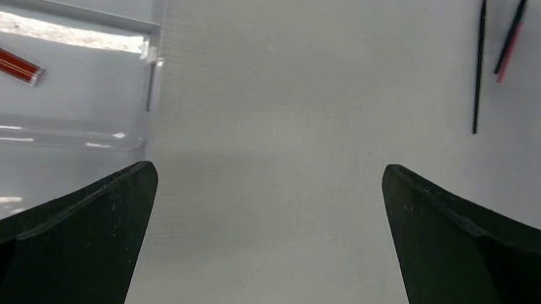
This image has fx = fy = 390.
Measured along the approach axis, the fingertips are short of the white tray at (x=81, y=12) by 12 cm.
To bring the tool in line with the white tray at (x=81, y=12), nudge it left.
